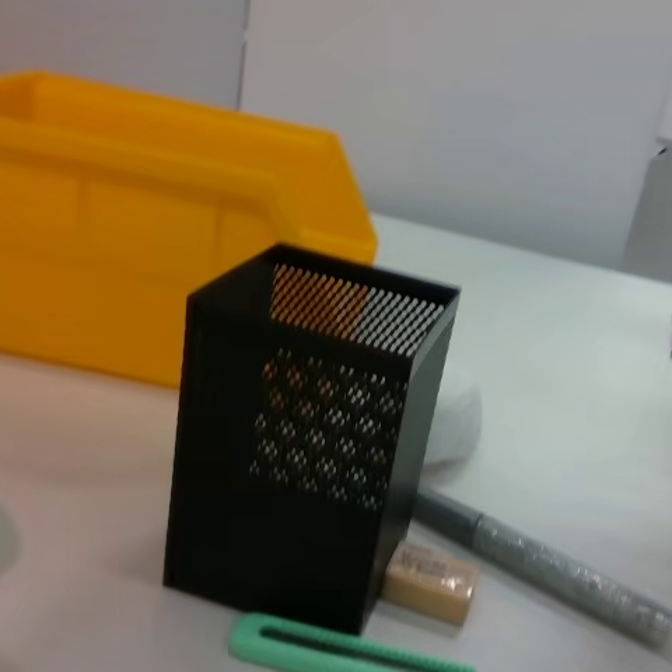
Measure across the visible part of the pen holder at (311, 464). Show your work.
Real size ≈ 12.9 cm
Opposite edges: (255, 611), (332, 259)
Size in the image = √((332 - 255)² + (611 - 259)²) = 360 px
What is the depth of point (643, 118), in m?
0.806
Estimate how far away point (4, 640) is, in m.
0.266
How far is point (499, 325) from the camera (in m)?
0.607
